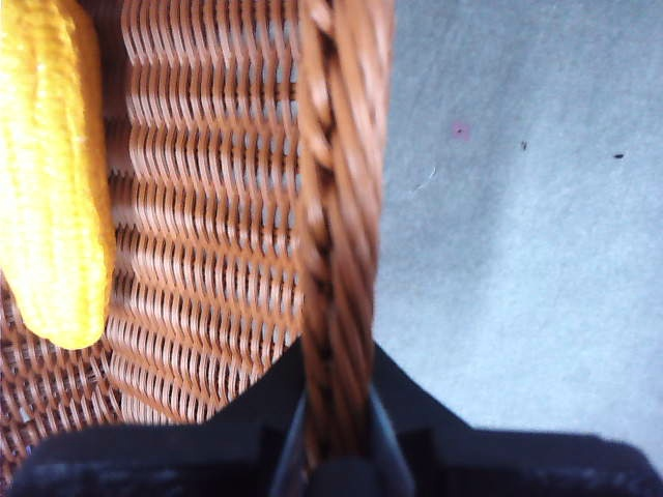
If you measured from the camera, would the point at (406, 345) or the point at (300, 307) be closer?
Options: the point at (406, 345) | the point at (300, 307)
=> the point at (300, 307)
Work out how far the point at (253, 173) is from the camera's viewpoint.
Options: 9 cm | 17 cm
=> 17 cm
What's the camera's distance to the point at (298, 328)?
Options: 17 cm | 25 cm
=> 17 cm
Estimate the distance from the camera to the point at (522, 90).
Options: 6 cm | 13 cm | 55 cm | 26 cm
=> 26 cm
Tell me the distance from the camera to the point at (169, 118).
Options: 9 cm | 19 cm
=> 19 cm
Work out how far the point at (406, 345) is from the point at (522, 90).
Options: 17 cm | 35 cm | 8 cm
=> 17 cm
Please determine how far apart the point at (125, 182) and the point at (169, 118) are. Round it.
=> 4 cm.
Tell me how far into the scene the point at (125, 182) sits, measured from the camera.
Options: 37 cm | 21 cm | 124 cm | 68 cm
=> 21 cm
